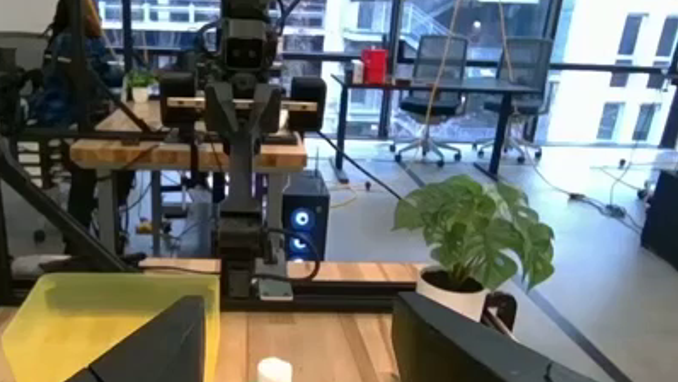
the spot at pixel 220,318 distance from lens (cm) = 80
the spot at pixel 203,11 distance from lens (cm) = 448
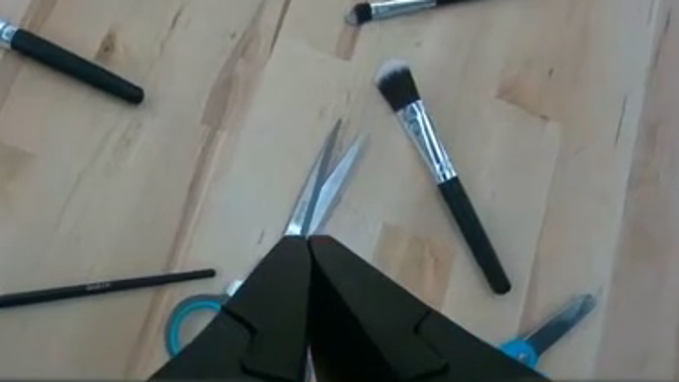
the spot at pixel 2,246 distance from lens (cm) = 26
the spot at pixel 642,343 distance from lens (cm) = 35
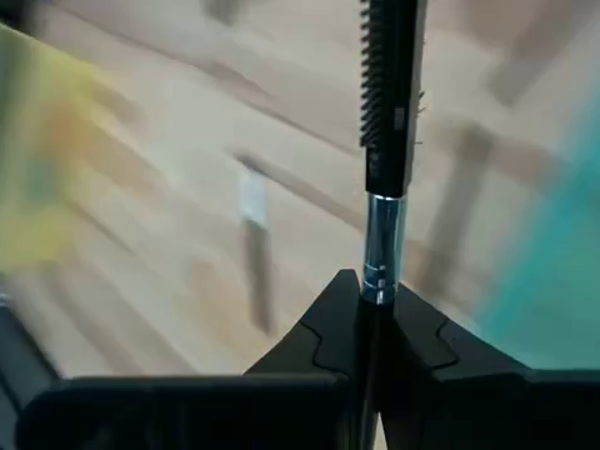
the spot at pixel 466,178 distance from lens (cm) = 23
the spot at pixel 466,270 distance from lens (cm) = 23
